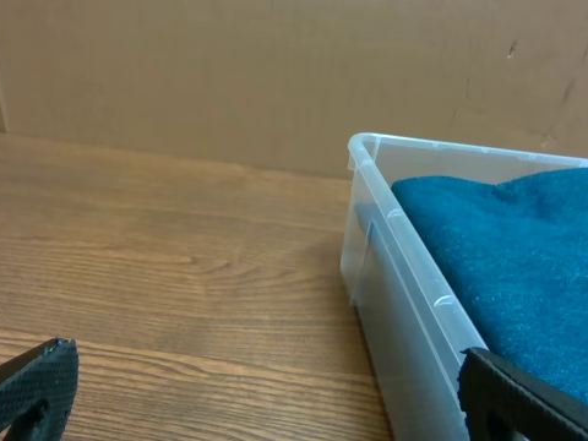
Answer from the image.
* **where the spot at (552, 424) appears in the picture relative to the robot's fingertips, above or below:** Below.
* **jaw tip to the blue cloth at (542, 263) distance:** 21.3 centimeters.
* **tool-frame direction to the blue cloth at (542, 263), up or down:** Down.
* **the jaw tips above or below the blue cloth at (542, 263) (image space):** Below.
